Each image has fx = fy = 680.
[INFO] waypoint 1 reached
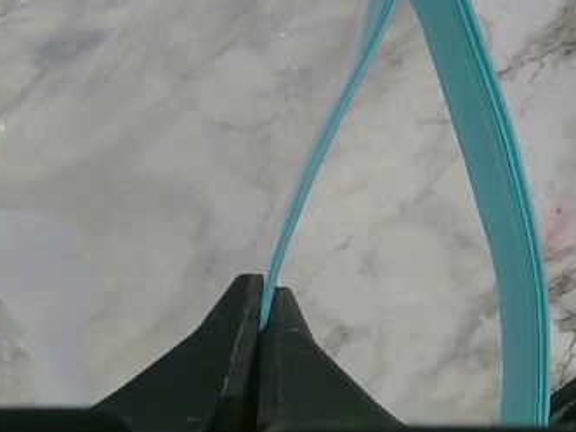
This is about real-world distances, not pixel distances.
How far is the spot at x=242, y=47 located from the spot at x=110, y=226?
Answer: ~10.7 centimeters
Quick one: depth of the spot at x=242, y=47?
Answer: ~33.2 centimeters
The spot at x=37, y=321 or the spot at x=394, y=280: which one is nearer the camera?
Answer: the spot at x=37, y=321
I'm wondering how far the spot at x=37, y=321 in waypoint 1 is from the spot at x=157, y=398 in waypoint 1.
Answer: ~25.6 centimeters
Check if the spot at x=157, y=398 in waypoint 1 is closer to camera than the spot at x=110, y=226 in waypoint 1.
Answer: yes
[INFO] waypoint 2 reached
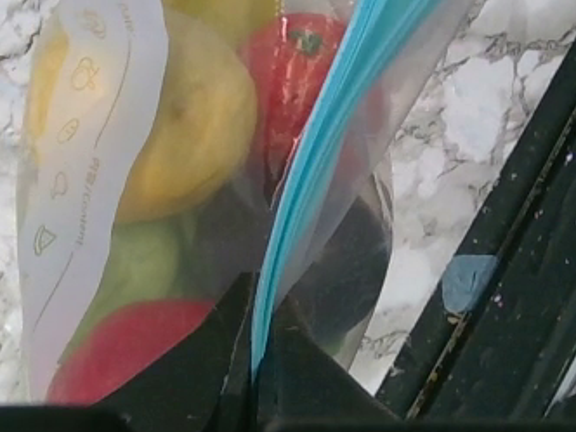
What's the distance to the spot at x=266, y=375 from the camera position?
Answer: ~9.2 centimeters
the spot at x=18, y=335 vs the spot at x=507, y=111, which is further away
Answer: the spot at x=507, y=111
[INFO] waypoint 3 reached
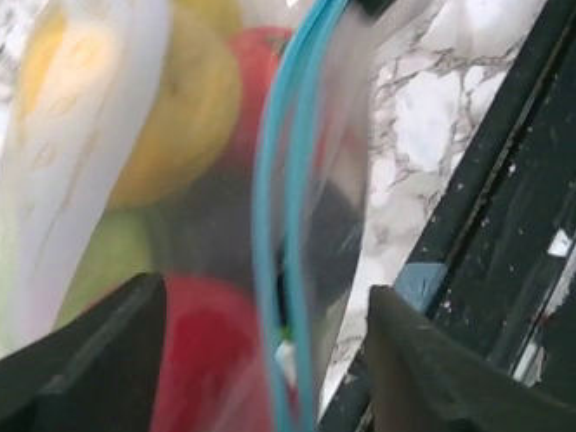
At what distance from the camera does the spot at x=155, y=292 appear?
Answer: ~13.6 centimeters
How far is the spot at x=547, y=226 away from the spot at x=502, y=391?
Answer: ~33.7 centimeters
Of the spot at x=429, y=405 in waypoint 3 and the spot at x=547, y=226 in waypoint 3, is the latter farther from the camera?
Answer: yes
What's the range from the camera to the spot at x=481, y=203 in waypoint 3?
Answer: ~38.8 centimeters
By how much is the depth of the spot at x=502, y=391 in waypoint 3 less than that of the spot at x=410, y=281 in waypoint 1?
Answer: 29.3 centimeters
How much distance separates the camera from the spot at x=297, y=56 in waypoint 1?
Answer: ~34.2 centimeters
